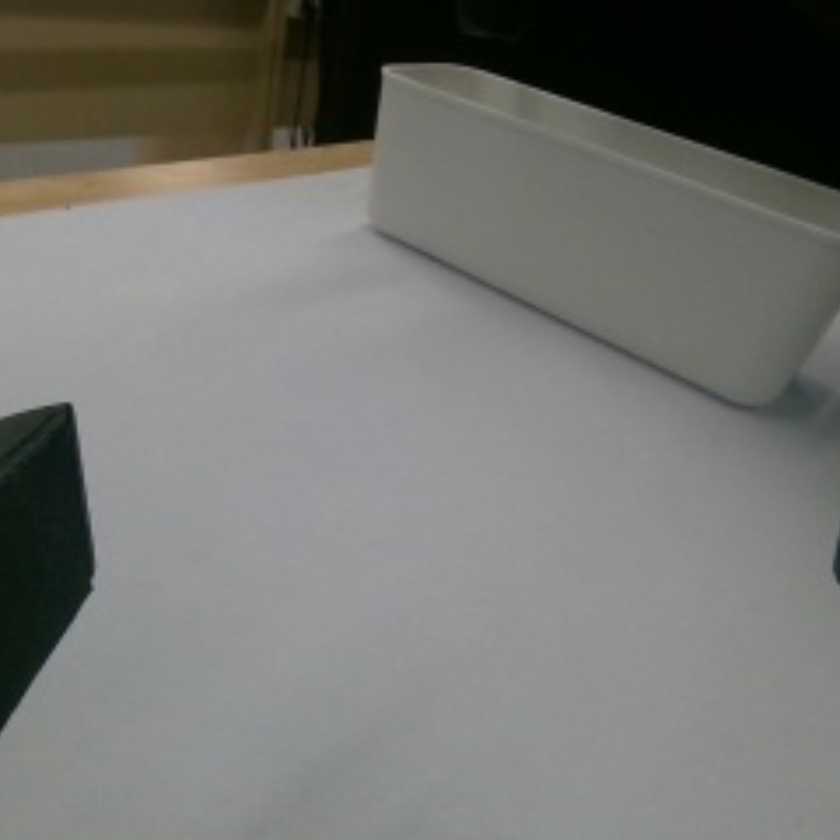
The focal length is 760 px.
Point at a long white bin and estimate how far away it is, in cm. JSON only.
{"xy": [684, 250], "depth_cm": 36.0}
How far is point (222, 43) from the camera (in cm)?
167.7
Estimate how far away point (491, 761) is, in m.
0.195
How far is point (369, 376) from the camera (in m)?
0.339
